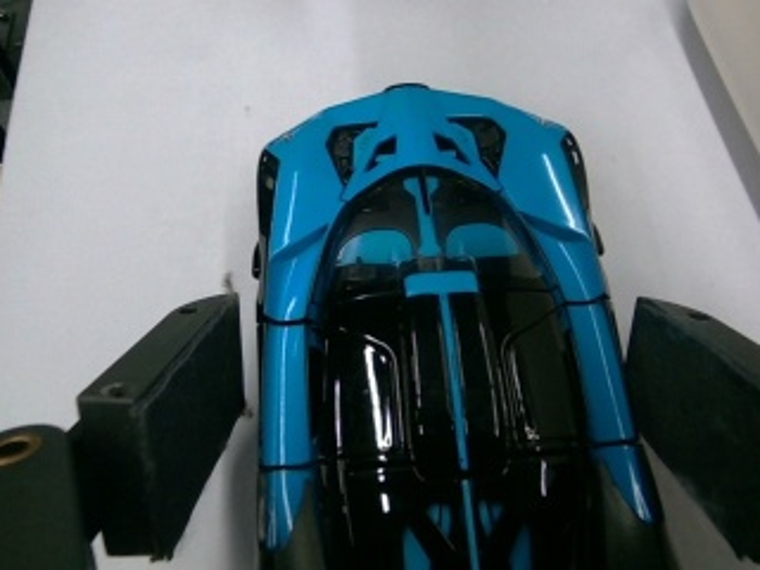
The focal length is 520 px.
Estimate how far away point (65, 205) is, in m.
0.132
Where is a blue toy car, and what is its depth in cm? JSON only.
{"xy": [454, 457], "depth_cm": 6.7}
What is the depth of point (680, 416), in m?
0.076
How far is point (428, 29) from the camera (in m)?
0.155
